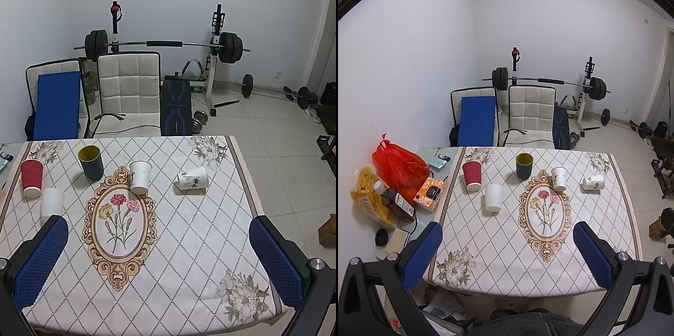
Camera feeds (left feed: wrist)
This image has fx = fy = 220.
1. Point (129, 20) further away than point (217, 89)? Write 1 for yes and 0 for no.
0
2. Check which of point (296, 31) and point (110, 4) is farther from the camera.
Point (296, 31).
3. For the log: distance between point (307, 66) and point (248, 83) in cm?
109cm.
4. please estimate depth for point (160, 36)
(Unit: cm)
206cm.
